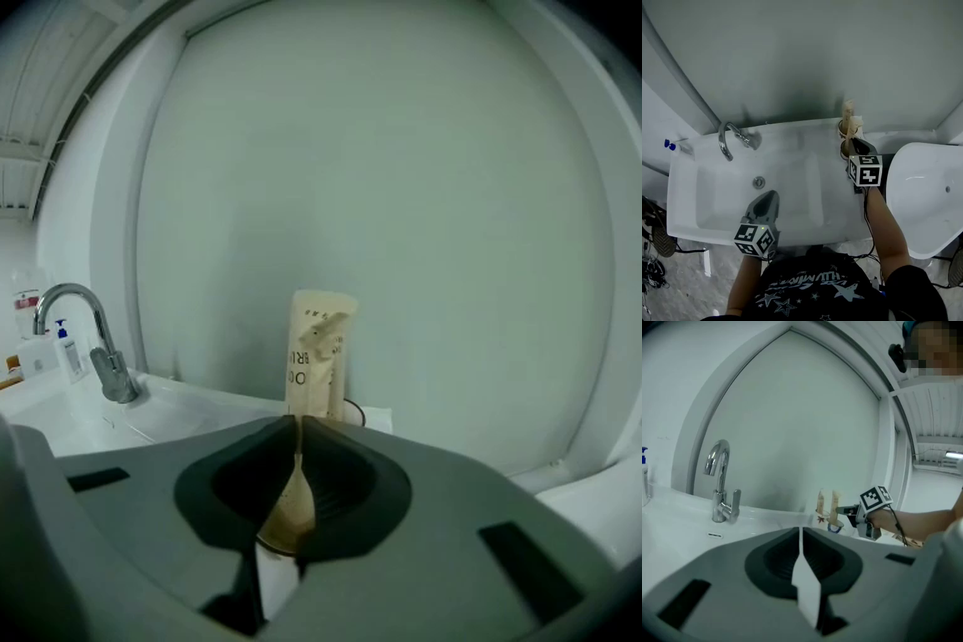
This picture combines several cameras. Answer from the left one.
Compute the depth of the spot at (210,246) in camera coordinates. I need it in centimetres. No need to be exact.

Roughly 39 cm.

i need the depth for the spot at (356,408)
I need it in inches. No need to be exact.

Roughly 8 in from the viewpoint.

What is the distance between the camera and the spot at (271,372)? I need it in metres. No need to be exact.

About 0.41 m from the camera.

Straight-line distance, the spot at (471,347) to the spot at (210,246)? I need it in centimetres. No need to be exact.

61 cm or so.

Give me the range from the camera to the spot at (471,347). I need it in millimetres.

Roughly 326 mm from the viewpoint.

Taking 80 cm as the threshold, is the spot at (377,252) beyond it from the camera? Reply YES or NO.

NO

